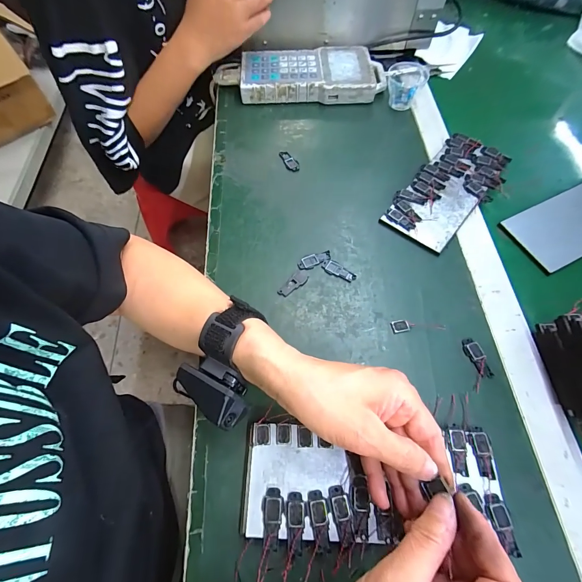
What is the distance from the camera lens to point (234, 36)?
44.3 centimetres

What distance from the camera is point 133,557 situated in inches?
12.17

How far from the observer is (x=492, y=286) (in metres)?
0.351

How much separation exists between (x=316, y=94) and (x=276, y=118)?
70 millimetres

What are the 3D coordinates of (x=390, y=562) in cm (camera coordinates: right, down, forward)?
(5.8, 15.8, 18.5)

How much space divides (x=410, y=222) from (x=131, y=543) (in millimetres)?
451

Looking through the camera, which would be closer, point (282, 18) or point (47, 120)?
point (282, 18)

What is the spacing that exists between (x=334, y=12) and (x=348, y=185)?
28.9 centimetres

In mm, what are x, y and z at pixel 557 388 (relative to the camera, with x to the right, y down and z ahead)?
(250, 91, 298)

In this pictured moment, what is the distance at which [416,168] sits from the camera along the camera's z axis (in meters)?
0.416

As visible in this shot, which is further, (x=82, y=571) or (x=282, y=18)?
(x=282, y=18)

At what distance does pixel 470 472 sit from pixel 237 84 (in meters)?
0.574

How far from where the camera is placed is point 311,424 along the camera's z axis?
0.695 feet

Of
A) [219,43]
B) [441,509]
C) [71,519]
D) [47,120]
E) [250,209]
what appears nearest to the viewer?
[441,509]

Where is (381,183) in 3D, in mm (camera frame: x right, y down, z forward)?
(117, -138, 410)

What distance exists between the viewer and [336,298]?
34.8cm

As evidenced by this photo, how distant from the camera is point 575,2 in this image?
1.913 feet

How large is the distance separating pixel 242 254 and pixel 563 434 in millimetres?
356

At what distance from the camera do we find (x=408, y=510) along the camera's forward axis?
226mm

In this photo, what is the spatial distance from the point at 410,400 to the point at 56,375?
282 millimetres

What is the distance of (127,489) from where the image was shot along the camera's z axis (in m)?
0.319

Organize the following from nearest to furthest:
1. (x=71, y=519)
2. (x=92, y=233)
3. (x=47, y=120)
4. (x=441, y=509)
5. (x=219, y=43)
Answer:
1. (x=441, y=509)
2. (x=71, y=519)
3. (x=92, y=233)
4. (x=219, y=43)
5. (x=47, y=120)

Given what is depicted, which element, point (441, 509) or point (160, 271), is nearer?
point (441, 509)
